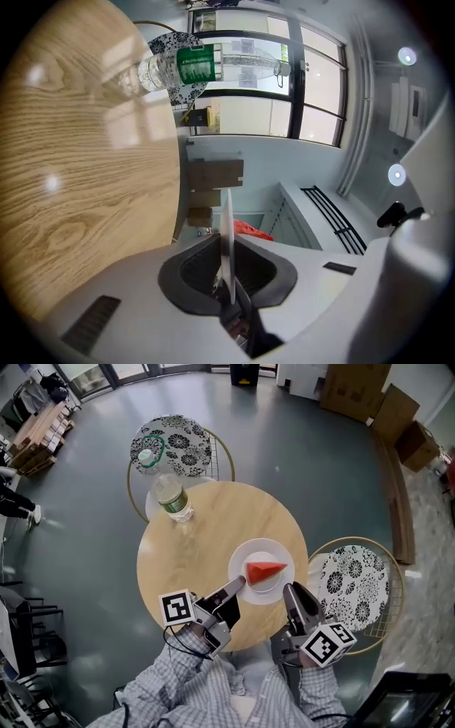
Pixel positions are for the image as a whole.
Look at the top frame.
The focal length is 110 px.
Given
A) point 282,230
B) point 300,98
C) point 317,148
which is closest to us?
point 300,98

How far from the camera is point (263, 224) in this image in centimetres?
346.0

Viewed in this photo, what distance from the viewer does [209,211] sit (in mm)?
3027

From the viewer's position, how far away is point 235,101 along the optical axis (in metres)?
2.021

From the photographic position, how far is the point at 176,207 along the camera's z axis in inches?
13.45

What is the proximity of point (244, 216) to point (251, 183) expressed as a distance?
1240mm

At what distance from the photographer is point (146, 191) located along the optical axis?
0.197m

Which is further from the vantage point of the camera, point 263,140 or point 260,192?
point 260,192

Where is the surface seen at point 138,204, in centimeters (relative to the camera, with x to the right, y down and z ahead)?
(-16.7, 4.5, 17.1)

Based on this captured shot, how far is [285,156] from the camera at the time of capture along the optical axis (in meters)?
2.302

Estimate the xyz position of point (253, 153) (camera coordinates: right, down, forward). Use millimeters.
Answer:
(631, -628, 2310)

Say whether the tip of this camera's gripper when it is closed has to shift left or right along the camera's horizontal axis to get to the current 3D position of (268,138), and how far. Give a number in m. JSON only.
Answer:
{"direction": "right", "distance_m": 0.931}

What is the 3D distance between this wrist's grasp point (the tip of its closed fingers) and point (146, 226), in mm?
195

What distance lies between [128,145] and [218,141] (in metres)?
2.209

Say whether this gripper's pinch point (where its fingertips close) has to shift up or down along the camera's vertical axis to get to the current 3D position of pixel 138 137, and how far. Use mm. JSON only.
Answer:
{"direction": "up", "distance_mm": 140}

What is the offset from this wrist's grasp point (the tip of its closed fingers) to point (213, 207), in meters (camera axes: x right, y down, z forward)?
(-0.356, 0.734, 3.068)

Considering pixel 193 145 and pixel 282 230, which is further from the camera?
pixel 282 230

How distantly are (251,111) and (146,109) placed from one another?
8.303 feet

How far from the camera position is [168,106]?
0.262 meters

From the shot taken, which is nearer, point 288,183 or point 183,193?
point 183,193

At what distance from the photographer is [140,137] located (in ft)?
0.572

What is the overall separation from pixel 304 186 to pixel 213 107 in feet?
10.234

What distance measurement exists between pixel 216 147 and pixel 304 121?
2.313 meters

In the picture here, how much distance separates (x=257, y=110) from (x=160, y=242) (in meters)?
2.728

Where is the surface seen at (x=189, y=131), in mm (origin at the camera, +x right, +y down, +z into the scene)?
(-802, -1129, 2221)

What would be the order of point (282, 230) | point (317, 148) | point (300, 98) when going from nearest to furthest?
point (300, 98) → point (317, 148) → point (282, 230)

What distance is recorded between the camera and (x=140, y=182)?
0.602 ft
